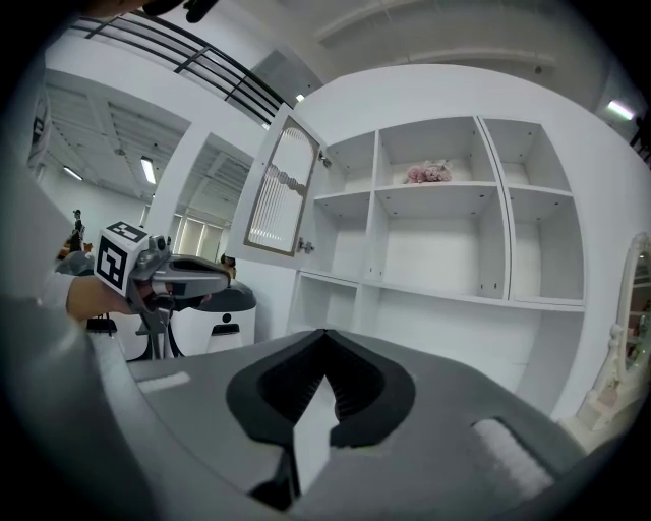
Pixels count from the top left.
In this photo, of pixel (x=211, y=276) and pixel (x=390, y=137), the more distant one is pixel (x=390, y=137).
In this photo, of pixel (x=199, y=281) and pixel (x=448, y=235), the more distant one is pixel (x=448, y=235).
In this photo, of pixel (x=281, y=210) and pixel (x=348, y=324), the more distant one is pixel (x=348, y=324).
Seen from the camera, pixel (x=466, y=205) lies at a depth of 40 cm.
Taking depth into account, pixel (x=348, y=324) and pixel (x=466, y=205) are 70 cm apart.
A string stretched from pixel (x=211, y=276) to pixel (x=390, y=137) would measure 78 cm.
